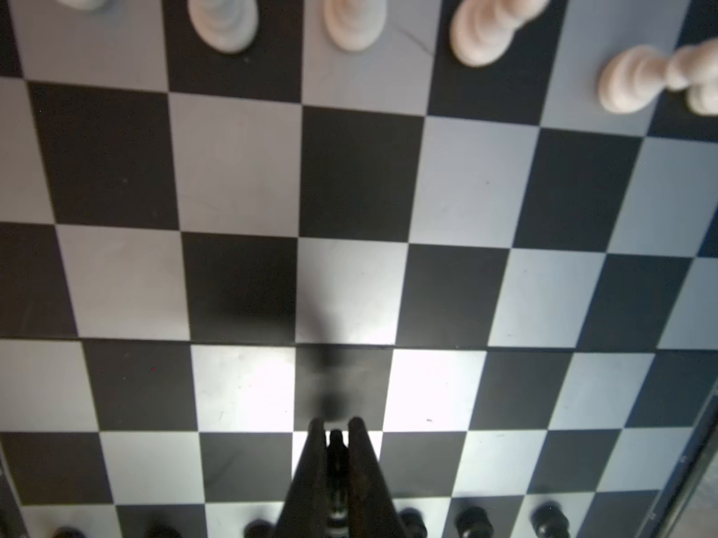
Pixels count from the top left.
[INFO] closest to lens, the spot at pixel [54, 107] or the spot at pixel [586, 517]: The spot at pixel [54, 107].
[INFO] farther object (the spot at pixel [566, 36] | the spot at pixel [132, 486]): The spot at pixel [132, 486].
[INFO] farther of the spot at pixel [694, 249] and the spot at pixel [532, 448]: The spot at pixel [532, 448].
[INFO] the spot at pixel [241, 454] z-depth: 12 cm.
